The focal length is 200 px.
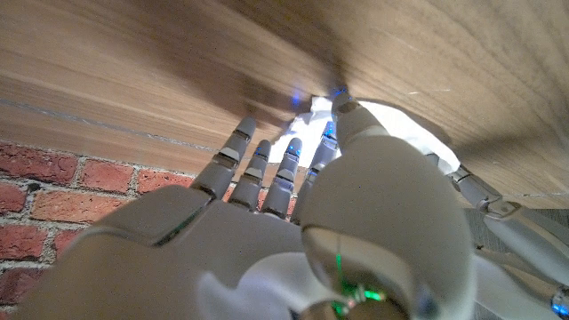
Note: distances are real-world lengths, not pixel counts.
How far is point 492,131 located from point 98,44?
0.266 metres

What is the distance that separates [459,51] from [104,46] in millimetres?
192

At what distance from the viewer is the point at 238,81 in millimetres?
131

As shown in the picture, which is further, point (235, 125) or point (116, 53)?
point (235, 125)

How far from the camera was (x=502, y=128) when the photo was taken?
0.452ft

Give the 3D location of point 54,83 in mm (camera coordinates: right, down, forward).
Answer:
(-197, -66, 167)

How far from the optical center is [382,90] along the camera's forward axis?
0.120 m

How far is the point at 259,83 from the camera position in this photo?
130 millimetres

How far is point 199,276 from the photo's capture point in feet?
0.165

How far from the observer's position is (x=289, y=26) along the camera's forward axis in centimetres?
9.0

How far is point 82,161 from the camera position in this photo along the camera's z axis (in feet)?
1.380

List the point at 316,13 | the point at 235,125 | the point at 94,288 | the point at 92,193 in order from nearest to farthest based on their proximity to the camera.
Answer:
1. the point at 94,288
2. the point at 316,13
3. the point at 235,125
4. the point at 92,193

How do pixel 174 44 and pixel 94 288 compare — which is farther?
pixel 174 44

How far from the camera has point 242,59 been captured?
113 millimetres

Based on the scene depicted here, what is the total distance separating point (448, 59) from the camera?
0.310 feet

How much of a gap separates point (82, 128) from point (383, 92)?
36.5 centimetres

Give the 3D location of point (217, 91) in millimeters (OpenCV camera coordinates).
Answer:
(-52, -51, 144)

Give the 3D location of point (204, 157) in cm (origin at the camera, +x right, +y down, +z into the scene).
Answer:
(-13.3, -1.4, 31.6)

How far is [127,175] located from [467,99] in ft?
1.927

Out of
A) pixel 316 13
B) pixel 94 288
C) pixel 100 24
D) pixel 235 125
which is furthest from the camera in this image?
pixel 235 125

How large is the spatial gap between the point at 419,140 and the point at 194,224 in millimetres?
174

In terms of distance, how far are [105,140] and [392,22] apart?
15.71 inches

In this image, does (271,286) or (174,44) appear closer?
(271,286)
